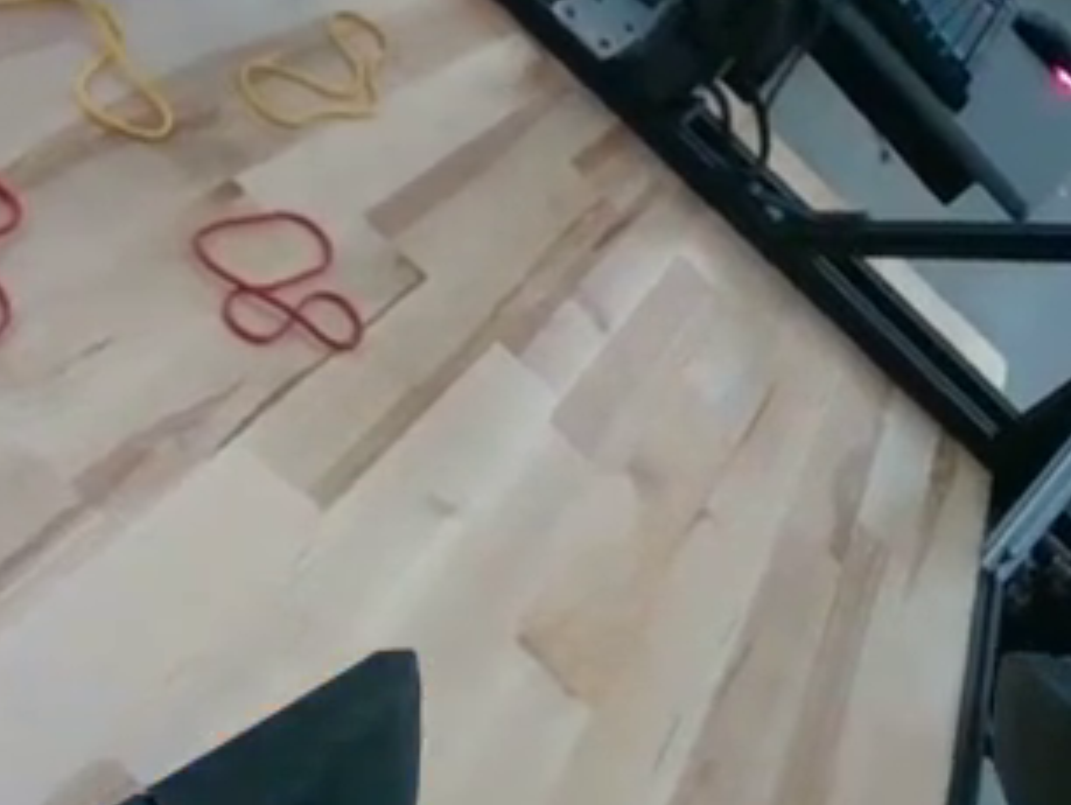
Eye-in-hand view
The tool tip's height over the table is 26.0 centimetres.
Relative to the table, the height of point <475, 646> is 0.0 centimetres.
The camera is 33.3 centimetres above the table.
